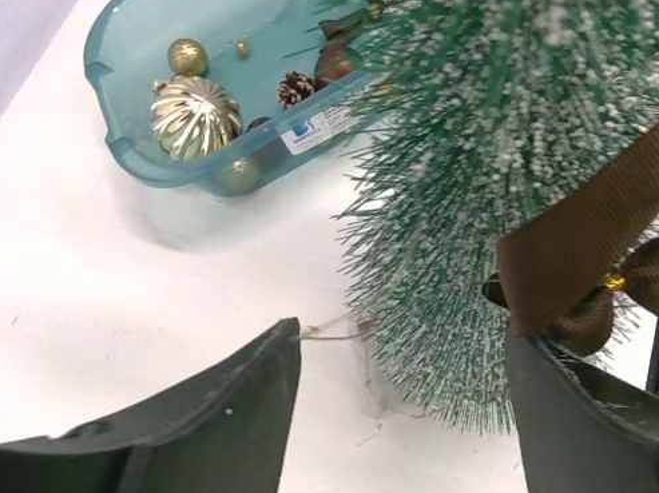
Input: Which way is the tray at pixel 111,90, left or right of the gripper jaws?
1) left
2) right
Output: 1) left
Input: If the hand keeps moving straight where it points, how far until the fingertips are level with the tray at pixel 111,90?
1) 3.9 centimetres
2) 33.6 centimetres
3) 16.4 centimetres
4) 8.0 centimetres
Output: 2) 33.6 centimetres
